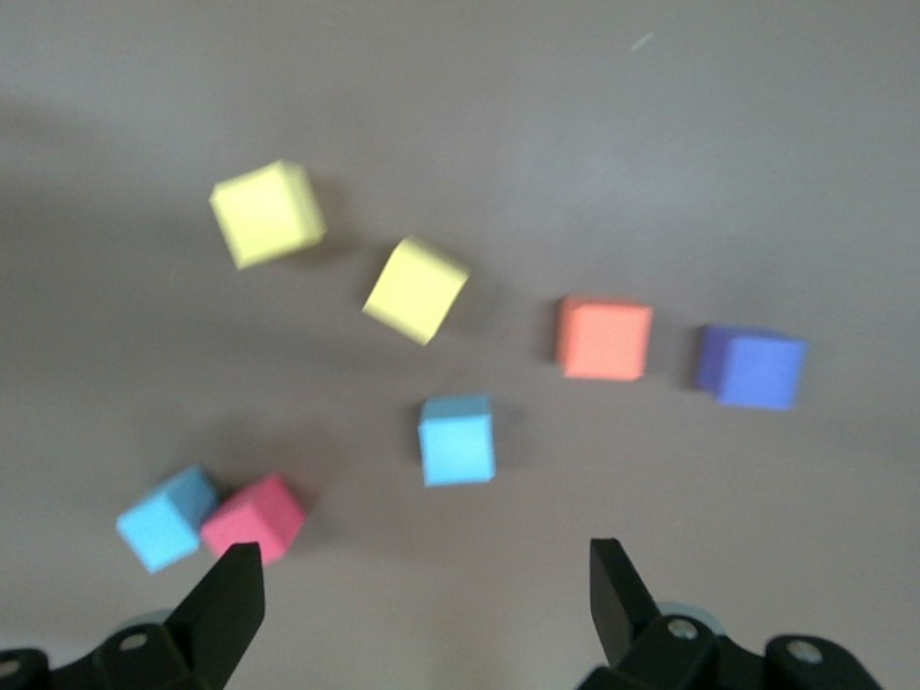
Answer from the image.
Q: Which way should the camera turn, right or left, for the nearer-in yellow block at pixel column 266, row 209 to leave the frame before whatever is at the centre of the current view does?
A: right
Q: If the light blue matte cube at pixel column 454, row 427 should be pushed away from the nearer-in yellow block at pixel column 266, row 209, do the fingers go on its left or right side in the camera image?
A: left
